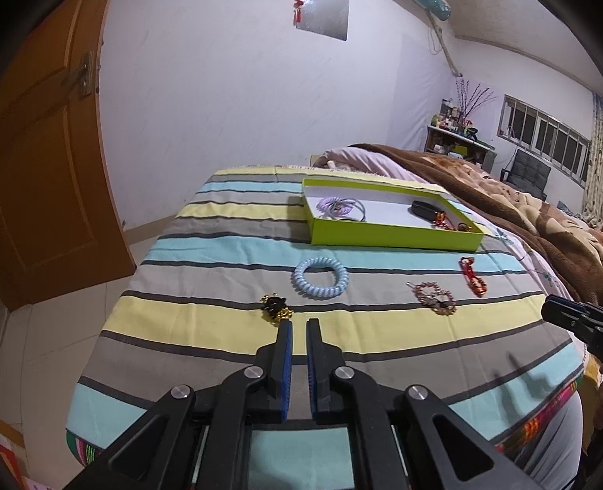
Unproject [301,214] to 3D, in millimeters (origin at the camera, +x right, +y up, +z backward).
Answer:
(1, 45, -350)

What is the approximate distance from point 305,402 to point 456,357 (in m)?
0.138

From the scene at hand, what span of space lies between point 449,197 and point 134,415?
67.7 centimetres

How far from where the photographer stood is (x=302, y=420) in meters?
0.119

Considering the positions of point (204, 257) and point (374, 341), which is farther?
point (204, 257)

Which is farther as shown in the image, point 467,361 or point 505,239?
point 505,239

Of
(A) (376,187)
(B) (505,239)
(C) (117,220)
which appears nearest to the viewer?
(A) (376,187)

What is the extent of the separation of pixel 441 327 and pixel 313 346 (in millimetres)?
165

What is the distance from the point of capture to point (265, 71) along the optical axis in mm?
1068

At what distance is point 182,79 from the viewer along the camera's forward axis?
2.848 feet

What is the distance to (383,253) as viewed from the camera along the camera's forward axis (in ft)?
0.927

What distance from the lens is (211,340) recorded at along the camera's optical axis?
0.539ft

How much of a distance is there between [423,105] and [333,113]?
4.057 ft

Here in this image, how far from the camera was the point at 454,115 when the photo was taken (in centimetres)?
202.1

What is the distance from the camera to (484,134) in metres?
1.853

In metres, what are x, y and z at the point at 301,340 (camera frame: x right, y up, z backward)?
(0.000, -0.074, -0.175)

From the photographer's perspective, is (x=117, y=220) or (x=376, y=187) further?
(x=117, y=220)

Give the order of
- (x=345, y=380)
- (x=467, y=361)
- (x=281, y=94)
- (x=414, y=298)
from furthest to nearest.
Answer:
(x=281, y=94) > (x=414, y=298) > (x=467, y=361) > (x=345, y=380)

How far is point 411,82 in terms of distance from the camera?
1657 mm

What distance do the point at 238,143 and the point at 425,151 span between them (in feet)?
6.731

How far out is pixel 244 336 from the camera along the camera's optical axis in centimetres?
17.2

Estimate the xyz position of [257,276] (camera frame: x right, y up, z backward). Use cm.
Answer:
(-4.4, -3.1, -23.1)

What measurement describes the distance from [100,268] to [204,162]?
780 mm
